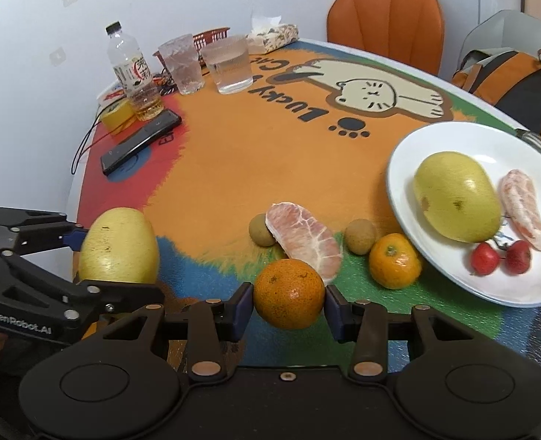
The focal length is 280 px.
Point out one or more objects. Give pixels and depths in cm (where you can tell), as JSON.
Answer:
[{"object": "peeled pink segment", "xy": [306, 238], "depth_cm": 20.0}, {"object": "dark phone", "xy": [139, 141], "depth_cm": 41.9}, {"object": "bottle", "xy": [132, 71], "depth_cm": 42.8}, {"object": "orange chair", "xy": [387, 19], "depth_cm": 79.2}, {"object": "backpack", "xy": [517, 82]}, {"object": "white plate", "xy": [446, 141], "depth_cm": 23.1}]

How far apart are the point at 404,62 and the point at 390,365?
108.7cm

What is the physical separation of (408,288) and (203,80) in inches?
22.04

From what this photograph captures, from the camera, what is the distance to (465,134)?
0.226 m

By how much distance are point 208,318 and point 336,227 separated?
6.76 inches

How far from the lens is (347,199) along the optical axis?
0.252 m

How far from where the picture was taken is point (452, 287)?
0.568ft

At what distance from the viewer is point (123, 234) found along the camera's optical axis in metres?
0.159

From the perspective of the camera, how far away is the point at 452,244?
186 millimetres

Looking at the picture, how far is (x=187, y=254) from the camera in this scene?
0.837 ft

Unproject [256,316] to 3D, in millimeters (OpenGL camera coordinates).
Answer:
(-11, -73, -201)

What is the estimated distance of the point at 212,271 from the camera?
237mm

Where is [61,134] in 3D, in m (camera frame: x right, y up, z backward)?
(-0.705, 0.286, -0.696)

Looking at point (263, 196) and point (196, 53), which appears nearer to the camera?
point (263, 196)

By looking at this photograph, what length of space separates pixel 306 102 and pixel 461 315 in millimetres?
353

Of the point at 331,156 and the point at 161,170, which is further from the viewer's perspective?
the point at 161,170

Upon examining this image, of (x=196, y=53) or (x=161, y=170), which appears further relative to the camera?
(x=196, y=53)

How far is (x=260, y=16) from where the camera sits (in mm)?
607
